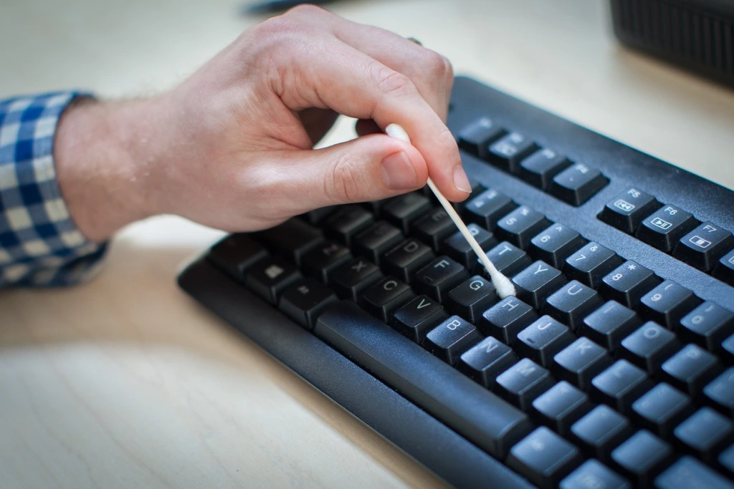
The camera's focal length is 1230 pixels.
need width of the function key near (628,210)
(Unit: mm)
Around 19 mm
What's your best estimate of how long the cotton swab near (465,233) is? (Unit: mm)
Around 71 mm
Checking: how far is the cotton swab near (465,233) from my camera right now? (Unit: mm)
Around 423 mm
